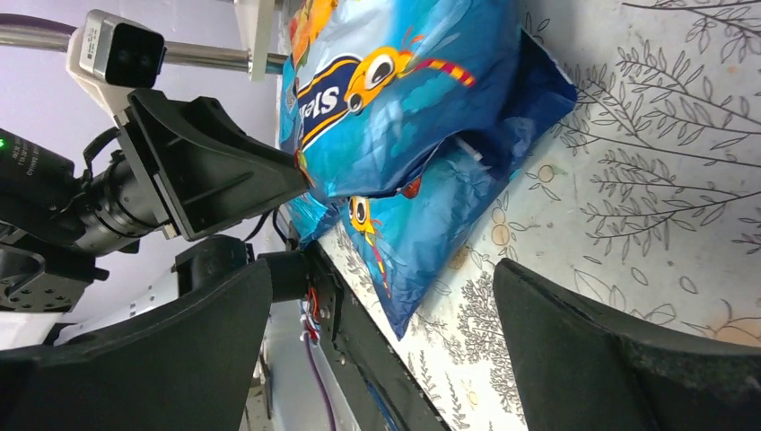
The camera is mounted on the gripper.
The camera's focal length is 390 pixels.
Relative to my fingers, the blue candy bag located at [407, 233] is on my right.
Looking down the gripper's axis, the fingertips are behind the blue candy bag located at [407, 233] by 5.0 centimetres.
